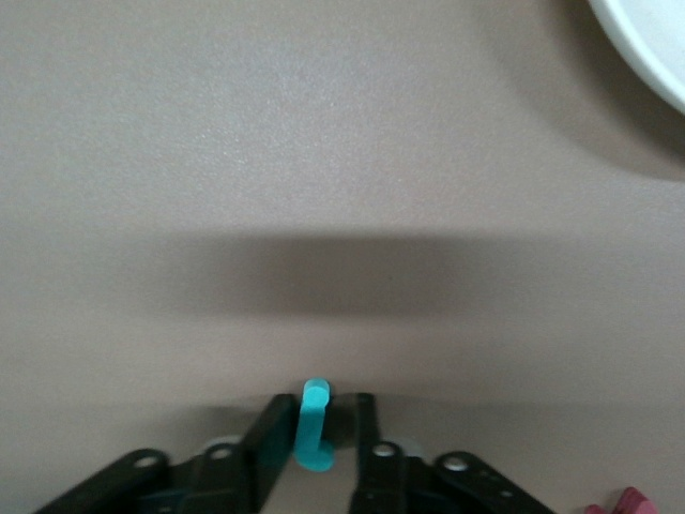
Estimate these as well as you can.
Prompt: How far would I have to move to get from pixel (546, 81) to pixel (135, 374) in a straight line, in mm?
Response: 181 mm

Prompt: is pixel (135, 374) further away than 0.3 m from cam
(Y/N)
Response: N

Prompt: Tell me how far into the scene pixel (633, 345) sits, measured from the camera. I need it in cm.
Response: 15.9 cm

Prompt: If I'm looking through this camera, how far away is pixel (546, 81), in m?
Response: 0.144 m

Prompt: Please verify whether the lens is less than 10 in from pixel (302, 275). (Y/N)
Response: Y

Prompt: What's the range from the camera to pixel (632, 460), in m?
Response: 0.166 m

